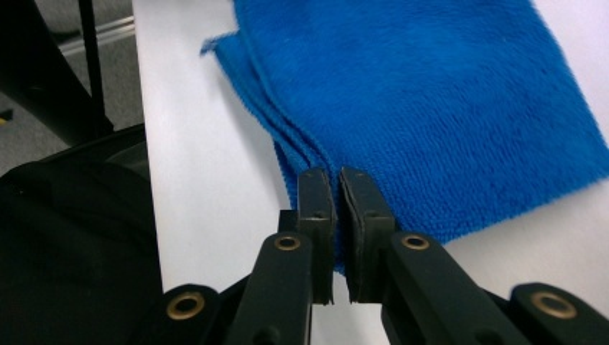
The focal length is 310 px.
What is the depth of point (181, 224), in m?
0.150
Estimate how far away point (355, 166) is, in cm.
12.9
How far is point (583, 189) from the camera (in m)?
0.138
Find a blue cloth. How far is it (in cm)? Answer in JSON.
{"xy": [417, 91], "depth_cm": 15.1}
